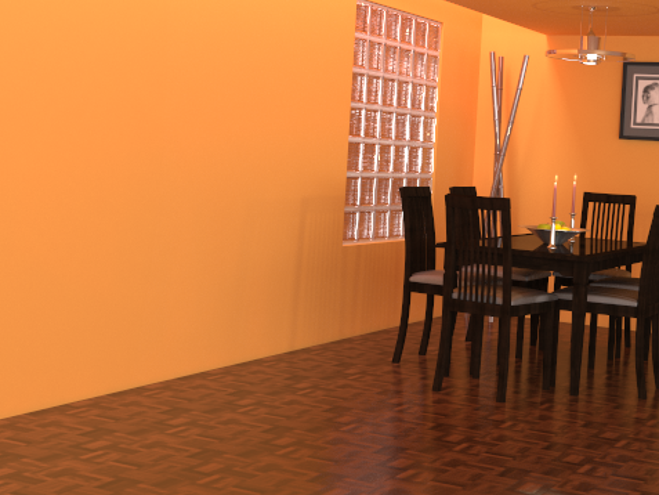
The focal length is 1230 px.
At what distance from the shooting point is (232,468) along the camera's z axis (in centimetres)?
369

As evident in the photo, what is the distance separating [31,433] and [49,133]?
1.00m

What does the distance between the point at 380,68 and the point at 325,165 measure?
2.50 ft

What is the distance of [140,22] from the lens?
456cm

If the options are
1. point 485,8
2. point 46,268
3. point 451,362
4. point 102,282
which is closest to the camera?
point 46,268

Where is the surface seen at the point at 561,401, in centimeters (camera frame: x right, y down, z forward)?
(93, 61, 493)

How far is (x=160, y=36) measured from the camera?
15.4 feet

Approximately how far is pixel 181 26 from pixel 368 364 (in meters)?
1.75

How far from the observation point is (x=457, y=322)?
7051 mm

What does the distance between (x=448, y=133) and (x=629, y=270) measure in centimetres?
140

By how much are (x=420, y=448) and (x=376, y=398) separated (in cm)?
77

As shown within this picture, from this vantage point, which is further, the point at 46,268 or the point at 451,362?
the point at 451,362

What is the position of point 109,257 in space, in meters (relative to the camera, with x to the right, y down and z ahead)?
(-0.80, 0.03, 4.55)

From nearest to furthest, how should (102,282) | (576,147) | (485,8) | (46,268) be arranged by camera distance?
(46,268), (102,282), (485,8), (576,147)

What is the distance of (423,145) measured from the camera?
690cm

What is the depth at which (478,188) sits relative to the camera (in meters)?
7.56

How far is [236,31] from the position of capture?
202 inches

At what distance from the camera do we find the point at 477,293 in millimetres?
4926

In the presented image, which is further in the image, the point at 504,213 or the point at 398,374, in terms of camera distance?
the point at 398,374

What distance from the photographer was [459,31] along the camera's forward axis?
23.6ft

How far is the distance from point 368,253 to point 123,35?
228cm

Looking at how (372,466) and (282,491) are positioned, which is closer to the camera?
(282,491)

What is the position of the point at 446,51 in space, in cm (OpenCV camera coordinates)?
(68, -114, 706)
